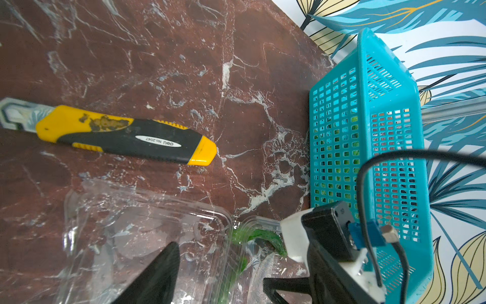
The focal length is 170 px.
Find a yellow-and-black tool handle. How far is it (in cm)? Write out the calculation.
Pixel: (157, 139)
Edge pixels: (123, 154), (129, 118)
Span in pixels = √((129 - 123)² + (154 - 118)²) = 36 px
Actual span ≈ 3.0 cm
Depth = focal length · actual span / span in pixels = 170 · 3.0 / 36 = 14.2 cm
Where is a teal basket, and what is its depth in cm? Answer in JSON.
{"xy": [365, 101], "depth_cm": 21.3}
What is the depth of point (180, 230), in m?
0.179
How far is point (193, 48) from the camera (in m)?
0.204
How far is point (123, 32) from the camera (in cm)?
16.6
